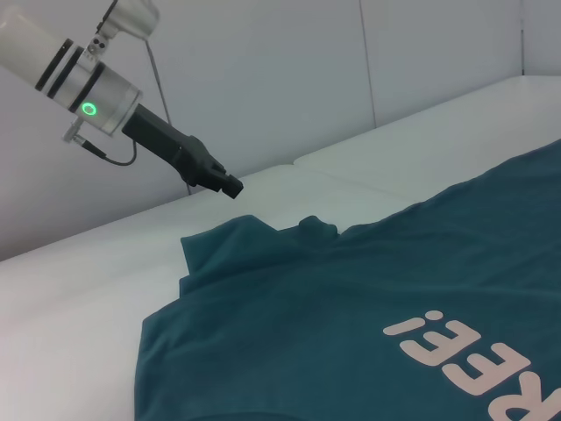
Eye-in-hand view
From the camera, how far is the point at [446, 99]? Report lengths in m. About 1.086m from the camera.
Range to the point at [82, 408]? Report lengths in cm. The camera is 41.8cm from the point at [82, 408].
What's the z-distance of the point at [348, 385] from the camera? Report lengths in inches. 14.6in from the camera.
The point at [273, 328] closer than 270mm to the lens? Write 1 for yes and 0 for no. 0
